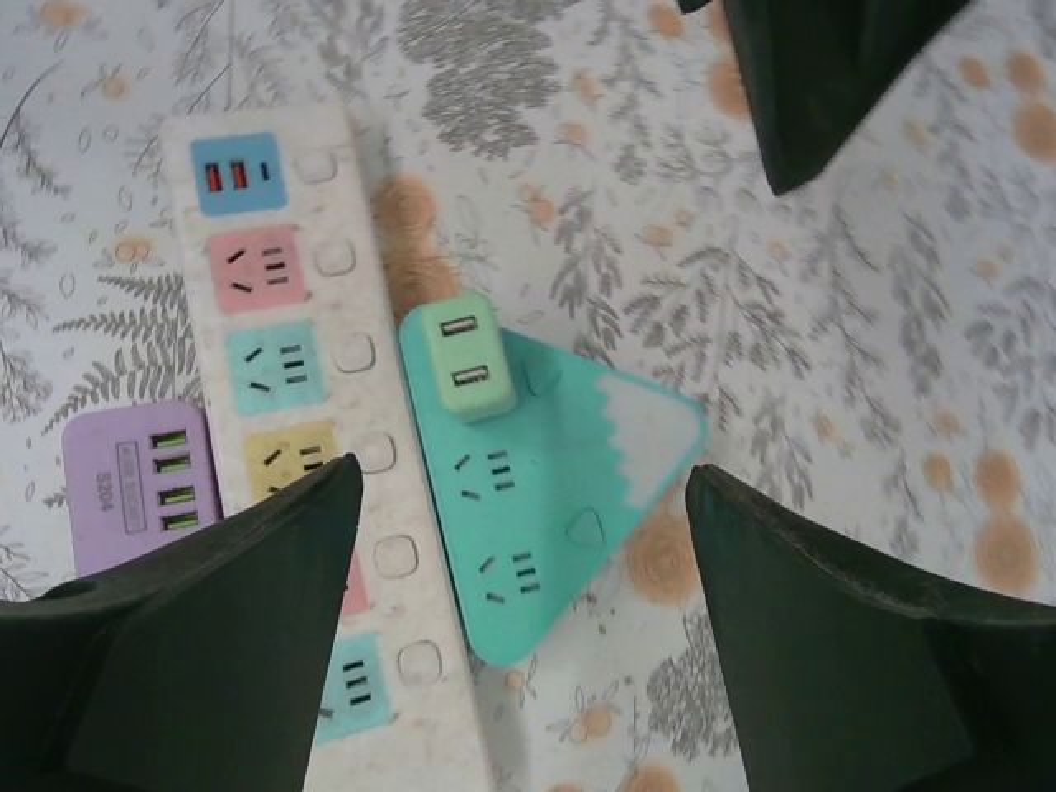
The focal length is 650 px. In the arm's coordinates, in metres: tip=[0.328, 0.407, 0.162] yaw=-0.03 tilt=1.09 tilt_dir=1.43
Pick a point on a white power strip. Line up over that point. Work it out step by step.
White power strip: at (271, 330)
Spot straight below the gripper: (462, 499)
Error right in the image: about -0.079 m
Error up in the image: about 0.066 m
Image right, in the arm's axes = (cos(yaw), sin(yaw)) = (cos(-0.03), sin(-0.03)) = (1.000, -0.030)
Image up, in the arm's axes = (-sin(yaw), cos(yaw)) = (0.030, 1.000)
Move = error right * image right + error up * image up = -0.079 * (1.000, -0.030) + 0.066 * (0.030, 1.000) = (-0.077, 0.068) m
New position = tip + move = (0.328, 0.407) + (-0.077, 0.068) = (0.251, 0.475) m
Length of the move = sqrt((-0.077)^2 + 0.068^2) = 0.103 m
Lined up before the move (within 0.02 m)? 0.103 >= 0.02, so no
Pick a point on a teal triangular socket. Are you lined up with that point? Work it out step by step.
Teal triangular socket: at (570, 495)
Spot straight below the gripper: (462, 499)
Error right in the image: about 0.043 m
Error up in the image: about 0.002 m
Image right, in the arm's axes = (cos(yaw), sin(yaw)) = (cos(-0.03), sin(-0.03)) = (1.000, -0.030)
Image up, in the arm's axes = (-sin(yaw), cos(yaw)) = (0.030, 1.000)
Move = error right * image right + error up * image up = 0.043 * (1.000, -0.030) + 0.002 * (0.030, 1.000) = (0.043, 0.001) m
New position = tip + move = (0.328, 0.407) + (0.043, 0.001) = (0.371, 0.408) m
Length of the move = sqrt(0.043^2 + 0.001^2) = 0.043 m
Lined up (within 0.02 m)? 0.043 >= 0.02, so no
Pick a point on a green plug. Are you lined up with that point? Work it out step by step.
Green plug: at (464, 357)
Spot straight below the gripper: (462, 499)
Error right in the image: about -0.006 m
Error up in the image: about 0.046 m
Image right, in the arm's axes = (cos(yaw), sin(yaw)) = (cos(-0.03), sin(-0.03)) = (1.000, -0.030)
Image up, in the arm's axes = (-sin(yaw), cos(yaw)) = (0.030, 1.000)
Move = error right * image right + error up * image up = -0.006 * (1.000, -0.030) + 0.046 * (0.030, 1.000) = (-0.005, 0.046) m
New position = tip + move = (0.328, 0.407) + (-0.005, 0.046) = (0.323, 0.453) m
Length of the move = sqrt((-0.005)^2 + 0.046^2) = 0.046 m
Lined up (within 0.02 m)? 0.046 >= 0.02, so no
